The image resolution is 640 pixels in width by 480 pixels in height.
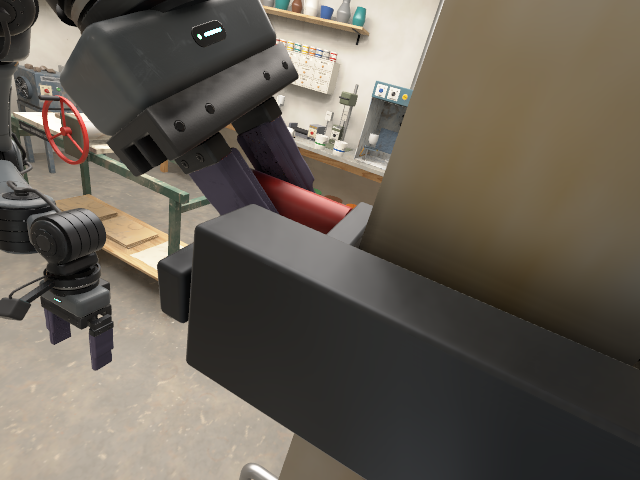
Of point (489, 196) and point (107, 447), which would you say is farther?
point (107, 447)

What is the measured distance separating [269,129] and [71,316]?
1.611ft

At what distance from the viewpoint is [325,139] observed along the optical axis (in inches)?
114.15

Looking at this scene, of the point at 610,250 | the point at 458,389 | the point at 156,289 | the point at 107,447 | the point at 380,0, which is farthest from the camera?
the point at 380,0

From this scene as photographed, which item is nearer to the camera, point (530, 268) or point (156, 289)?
point (530, 268)

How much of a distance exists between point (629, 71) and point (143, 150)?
0.17 m

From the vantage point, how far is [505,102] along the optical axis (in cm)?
9.1

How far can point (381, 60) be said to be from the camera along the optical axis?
10.082ft

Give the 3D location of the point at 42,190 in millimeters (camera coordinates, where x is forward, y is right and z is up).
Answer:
(2813, -2522, 450)

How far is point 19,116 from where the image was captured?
1.86 m

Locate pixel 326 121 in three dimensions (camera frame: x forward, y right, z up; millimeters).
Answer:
(3501, 74, 1340)

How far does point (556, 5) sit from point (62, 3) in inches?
6.70

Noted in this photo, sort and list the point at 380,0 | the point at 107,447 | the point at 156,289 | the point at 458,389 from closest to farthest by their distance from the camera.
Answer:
the point at 458,389, the point at 107,447, the point at 156,289, the point at 380,0

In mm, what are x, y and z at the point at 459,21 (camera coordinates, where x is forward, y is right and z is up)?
(89, 40, 63)

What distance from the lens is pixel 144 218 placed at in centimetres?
281.8

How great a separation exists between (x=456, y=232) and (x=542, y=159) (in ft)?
0.11

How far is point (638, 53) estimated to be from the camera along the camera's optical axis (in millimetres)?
77

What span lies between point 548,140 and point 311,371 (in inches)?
3.79

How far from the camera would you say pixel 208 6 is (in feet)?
0.45

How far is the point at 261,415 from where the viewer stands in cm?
150.3

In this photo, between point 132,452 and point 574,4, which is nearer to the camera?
point 574,4

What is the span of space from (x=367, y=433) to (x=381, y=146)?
10.987 ft

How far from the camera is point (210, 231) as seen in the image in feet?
0.29
